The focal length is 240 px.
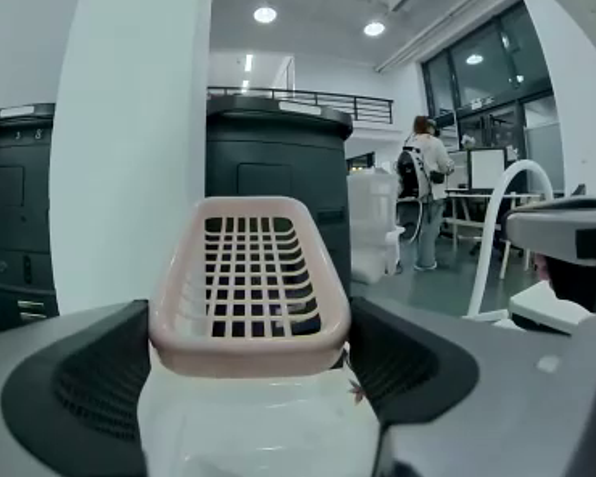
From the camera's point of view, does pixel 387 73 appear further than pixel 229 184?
Yes

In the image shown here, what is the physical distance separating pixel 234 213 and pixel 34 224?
741 mm

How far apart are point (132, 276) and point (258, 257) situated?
254mm

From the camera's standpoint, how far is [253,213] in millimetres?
126

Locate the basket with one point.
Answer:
[248, 281]

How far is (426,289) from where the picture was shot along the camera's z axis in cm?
204.0

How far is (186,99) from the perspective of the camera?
25.1cm

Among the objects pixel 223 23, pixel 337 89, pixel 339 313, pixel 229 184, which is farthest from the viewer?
pixel 337 89

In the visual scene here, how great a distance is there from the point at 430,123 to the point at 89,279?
9.855ft

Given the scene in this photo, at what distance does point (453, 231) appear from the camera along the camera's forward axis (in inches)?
114.98

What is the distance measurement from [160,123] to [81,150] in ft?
0.382

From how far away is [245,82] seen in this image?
482.2 cm

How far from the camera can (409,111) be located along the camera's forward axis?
17.737 ft

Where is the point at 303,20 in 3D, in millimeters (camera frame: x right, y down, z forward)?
(335, -4530, 3921)

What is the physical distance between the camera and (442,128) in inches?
197.95

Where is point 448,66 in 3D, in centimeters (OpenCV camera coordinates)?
(357.4, -358.2, 434.4)

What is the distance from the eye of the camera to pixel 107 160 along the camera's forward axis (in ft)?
0.773

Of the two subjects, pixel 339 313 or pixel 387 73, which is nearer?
pixel 339 313
